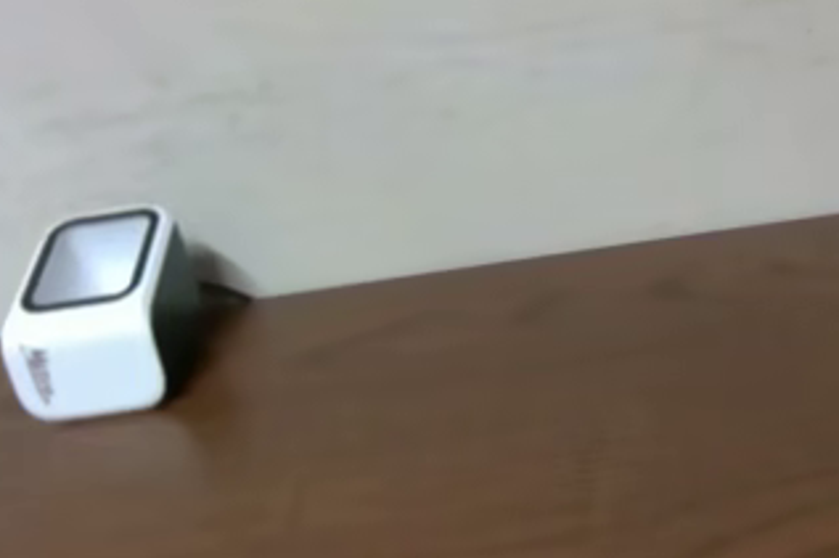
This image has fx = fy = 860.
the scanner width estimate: 0.119 m
